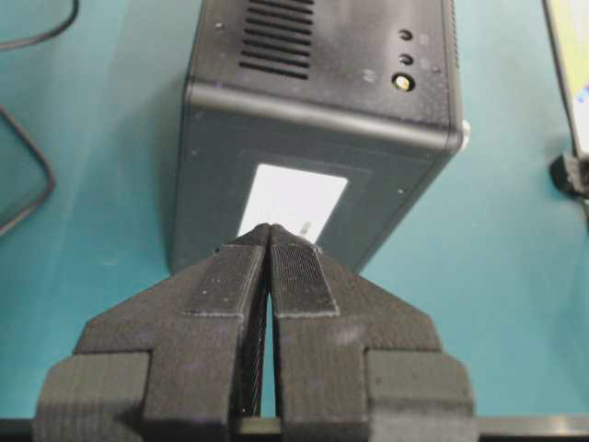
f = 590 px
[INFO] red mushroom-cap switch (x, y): not in this picture
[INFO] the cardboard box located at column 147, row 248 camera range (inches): cardboard box not found
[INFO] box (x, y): column 322, row 110
